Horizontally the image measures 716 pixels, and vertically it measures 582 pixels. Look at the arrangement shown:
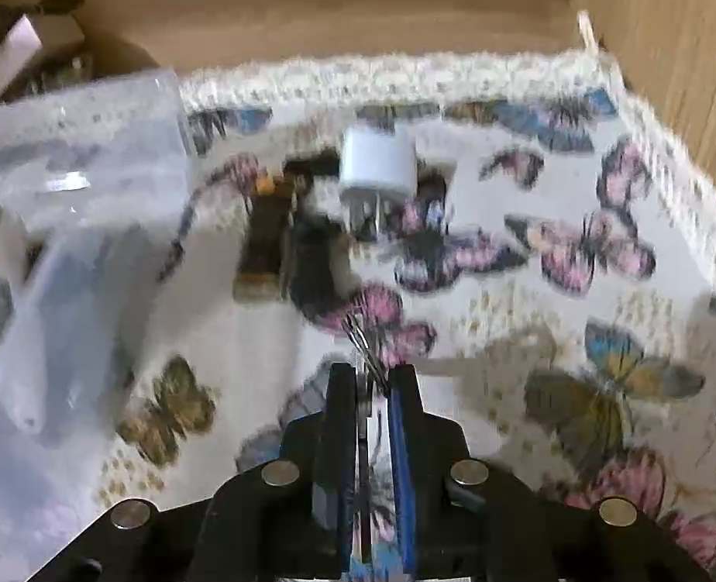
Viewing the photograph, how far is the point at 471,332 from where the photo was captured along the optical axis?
0.196 m

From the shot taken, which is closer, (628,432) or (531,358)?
(628,432)

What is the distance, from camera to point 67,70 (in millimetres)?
321

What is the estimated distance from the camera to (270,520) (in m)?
0.071

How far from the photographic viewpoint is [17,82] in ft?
1.005

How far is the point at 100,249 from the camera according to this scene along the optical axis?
243 millimetres

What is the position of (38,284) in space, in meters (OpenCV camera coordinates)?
(-0.104, -0.001, 0.131)

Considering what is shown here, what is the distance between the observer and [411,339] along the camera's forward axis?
196mm

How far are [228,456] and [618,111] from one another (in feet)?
0.953

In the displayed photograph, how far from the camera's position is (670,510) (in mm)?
132

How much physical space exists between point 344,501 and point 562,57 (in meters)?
0.330

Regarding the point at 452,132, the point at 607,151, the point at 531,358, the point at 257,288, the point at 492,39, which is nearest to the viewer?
the point at 531,358

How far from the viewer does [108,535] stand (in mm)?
60

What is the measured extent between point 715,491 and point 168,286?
25.5cm

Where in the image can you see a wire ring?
(366, 343)

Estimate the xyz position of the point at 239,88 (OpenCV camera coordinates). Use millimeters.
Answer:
(-86, -144, 316)

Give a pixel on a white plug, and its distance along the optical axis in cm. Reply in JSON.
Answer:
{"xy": [378, 173], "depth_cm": 22.2}

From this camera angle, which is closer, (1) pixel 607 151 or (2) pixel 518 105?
(1) pixel 607 151

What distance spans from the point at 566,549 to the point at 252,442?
0.426 ft
